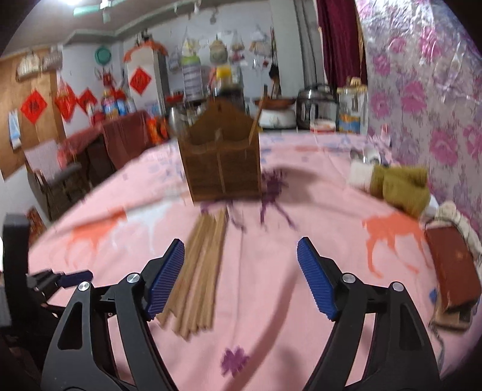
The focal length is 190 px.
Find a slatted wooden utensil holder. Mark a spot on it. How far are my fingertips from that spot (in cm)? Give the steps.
Where the fingertips would meet: pixel (242, 243), depth ≈ 12.9 cm
Slatted wooden utensil holder: pixel (220, 148), depth ≈ 31.5 cm
Ahead = object depth - fingertip depth = 31.5 - 12.9 = 18.6 cm
Right of the fingertips ≈ -3.8 cm
Down from the fingertips ≈ -11.3 cm
Distance = sqrt(ahead^2 + right^2 + down^2) = sqrt(18.6^2 + (-3.8)^2 + (-11.3)^2) = 22.1 cm
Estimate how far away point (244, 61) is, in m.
2.03
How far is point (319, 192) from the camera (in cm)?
34.8
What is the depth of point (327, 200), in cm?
32.2
